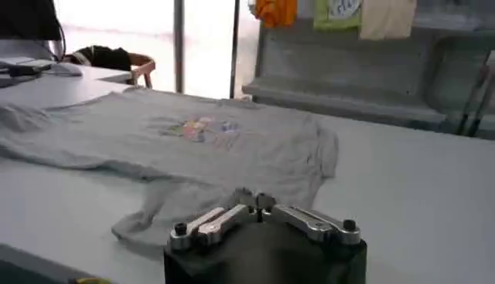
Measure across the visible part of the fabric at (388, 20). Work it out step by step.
Real size ~ 18.7 cm
Endpoints: (362, 20), (412, 20)
Size in pixels = 412 - 362 = 50 px
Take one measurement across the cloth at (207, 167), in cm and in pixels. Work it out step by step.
Real size ~ 39.5 cm
Endpoints: (62, 167), (334, 167)
Size in pixels = 334 - 62 = 272 px
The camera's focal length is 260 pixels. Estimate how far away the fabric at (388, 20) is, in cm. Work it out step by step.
Distance = focal length * real size / size in pixels = 260 * 18.7 / 50 = 97.2 cm
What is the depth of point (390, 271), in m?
0.231
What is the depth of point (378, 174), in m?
0.400
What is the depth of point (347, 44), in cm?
140.2
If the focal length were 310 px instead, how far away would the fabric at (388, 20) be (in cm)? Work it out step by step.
Distance = focal length * real size / size in pixels = 310 * 18.7 / 50 = 115.9 cm
